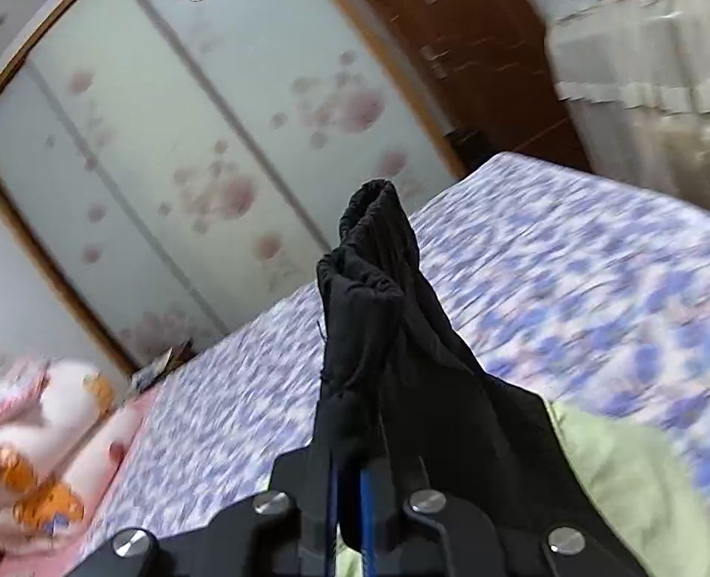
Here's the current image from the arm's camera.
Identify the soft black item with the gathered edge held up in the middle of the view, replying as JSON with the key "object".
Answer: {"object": "black cloth garment"}
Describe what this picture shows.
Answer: A gripper holds up a black cloth garment over a bed with a blue, purple and white patterned cover, with a flower-decorated wardrobe and a brown door in the background.
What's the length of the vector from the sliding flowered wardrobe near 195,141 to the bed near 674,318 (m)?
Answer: 2.10
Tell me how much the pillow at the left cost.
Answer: Can't tell from the photo.
